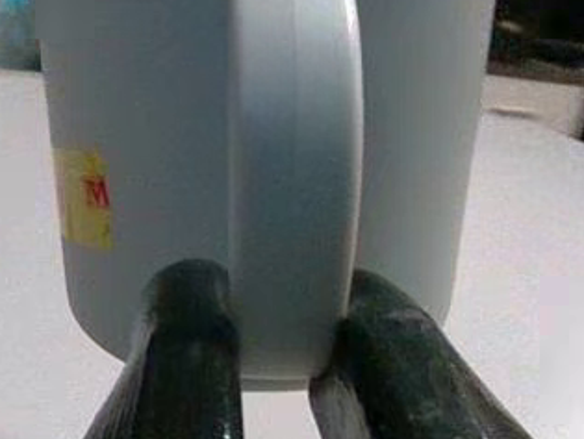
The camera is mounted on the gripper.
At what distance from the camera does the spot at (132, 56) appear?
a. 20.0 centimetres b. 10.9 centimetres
b

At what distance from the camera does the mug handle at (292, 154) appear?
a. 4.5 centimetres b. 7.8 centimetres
b

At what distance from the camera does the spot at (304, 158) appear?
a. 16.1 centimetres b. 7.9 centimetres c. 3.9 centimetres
b

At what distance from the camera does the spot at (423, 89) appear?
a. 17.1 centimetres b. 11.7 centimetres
b

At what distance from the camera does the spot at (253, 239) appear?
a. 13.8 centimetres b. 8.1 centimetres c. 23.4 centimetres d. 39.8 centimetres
b

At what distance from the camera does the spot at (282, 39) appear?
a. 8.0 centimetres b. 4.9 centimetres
a

